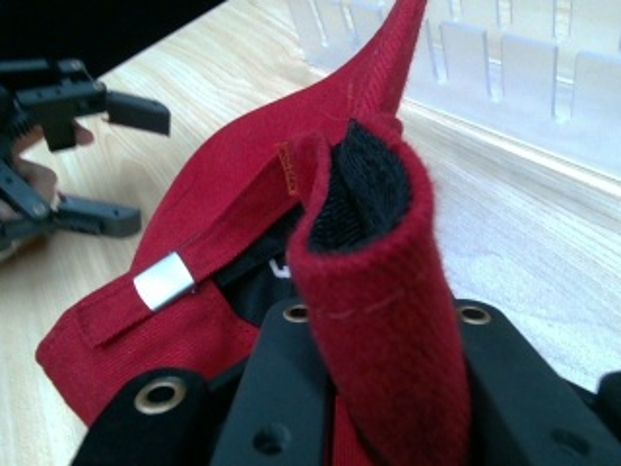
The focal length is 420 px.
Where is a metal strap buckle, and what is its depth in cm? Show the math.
Position in the image: (162, 282)
Opposite edges: (140, 297), (185, 267)
Apparent size = sqrt((185 - 140)^2 + (297 - 267)^2) = 54 px
Physical size: about 2.7 cm
Distance from the camera = focal length * physical size / apparent size = 420 * 2.7 / 54 = 21.0 cm
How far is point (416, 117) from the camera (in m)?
0.294
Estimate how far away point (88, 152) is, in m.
0.393
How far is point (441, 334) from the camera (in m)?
0.052
